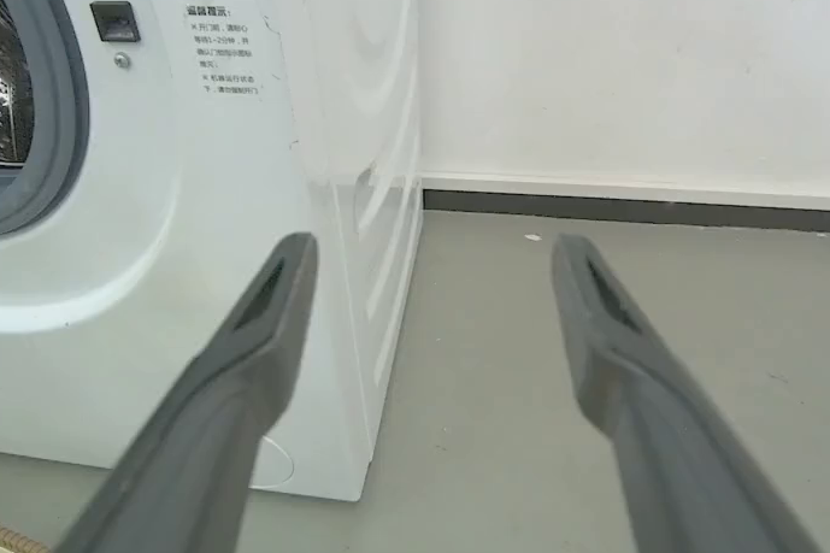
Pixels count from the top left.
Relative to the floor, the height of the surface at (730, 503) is 20.8in.
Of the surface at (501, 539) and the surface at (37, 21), the surface at (501, 539) is lower.
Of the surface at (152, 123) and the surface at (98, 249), the surface at (152, 123) is higher.
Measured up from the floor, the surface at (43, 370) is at 7.5in.
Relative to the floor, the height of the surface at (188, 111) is 17.4in.
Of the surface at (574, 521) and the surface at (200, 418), the surface at (200, 418) is higher.
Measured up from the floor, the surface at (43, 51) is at 18.4in.
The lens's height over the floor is 23.3in.
